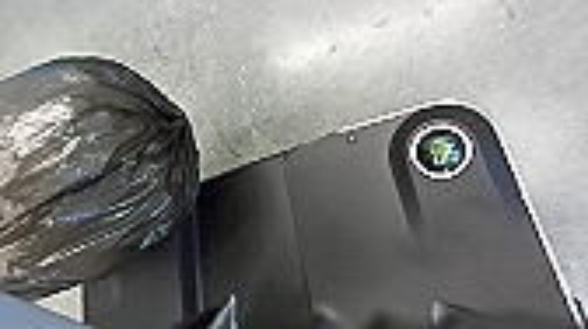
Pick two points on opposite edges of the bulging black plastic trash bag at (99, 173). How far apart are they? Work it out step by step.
True size ≈ 22.8 cm
Edge pixels: (99, 61), (99, 274)
Apparent size = 274 - 61 = 213 px
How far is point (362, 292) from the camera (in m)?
0.327
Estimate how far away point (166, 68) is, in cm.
83.5
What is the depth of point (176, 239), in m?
0.461
